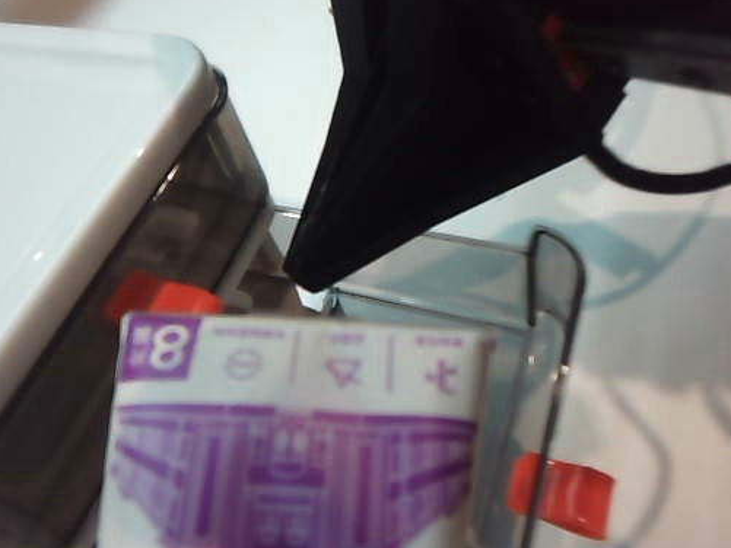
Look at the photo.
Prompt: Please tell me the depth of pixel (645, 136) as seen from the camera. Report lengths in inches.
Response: Close to 12.8 inches.

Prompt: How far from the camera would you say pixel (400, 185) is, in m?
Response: That's 0.174 meters.

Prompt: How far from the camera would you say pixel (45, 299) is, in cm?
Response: Estimated at 13.8 centimeters.

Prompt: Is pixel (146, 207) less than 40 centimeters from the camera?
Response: yep

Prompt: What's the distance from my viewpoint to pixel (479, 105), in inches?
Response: The depth is 6.5 inches.

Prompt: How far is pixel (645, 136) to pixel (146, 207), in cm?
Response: I'd say 25.8 centimeters.

